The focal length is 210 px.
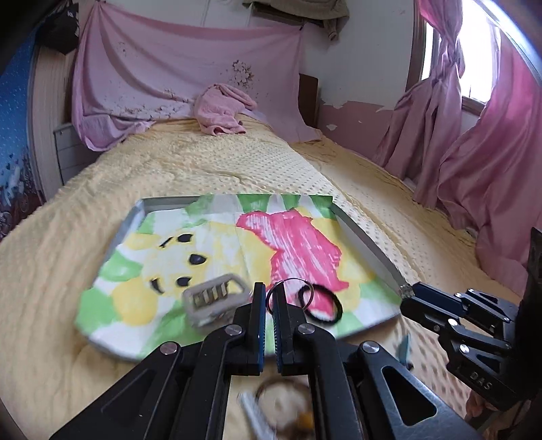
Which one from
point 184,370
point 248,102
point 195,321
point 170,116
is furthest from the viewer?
point 248,102

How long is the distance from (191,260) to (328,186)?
0.427 m

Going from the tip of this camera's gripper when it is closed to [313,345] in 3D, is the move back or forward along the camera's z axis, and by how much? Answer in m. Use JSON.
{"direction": "back", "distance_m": 0.061}

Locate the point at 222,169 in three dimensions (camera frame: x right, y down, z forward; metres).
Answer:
(-0.120, -0.177, 0.525)

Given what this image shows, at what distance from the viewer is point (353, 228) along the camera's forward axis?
335mm

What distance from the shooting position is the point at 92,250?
0.215 meters

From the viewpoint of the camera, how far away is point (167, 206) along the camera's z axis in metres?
0.306

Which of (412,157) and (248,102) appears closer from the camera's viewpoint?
(412,157)

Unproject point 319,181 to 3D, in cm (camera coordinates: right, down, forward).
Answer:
(14.1, -15.0, 54.9)

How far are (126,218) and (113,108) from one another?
1.078 m

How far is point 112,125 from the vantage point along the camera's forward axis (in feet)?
2.550

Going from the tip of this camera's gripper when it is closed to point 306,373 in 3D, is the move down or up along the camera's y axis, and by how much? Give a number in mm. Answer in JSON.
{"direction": "down", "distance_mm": 18}

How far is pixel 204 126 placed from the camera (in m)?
0.890

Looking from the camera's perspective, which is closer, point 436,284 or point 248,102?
point 436,284

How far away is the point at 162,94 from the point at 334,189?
3.691ft

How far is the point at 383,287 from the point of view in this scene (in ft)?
0.836

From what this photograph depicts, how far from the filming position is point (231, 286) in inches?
8.84

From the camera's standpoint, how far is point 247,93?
4.071ft

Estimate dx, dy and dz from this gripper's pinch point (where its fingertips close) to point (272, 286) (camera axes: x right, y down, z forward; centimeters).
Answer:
(0.5, 2.3, 10.6)

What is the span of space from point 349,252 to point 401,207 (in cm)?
52.2

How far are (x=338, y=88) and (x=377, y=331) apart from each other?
1669 mm

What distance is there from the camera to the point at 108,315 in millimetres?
143

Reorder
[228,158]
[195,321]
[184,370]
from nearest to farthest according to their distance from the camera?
1. [184,370]
2. [195,321]
3. [228,158]

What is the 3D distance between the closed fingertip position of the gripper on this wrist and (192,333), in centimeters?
9.6

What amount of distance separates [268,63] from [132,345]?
173.5cm

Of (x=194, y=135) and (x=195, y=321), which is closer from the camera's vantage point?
(x=195, y=321)

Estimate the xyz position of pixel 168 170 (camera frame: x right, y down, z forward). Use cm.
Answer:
(-25.2, -16.7, 46.9)
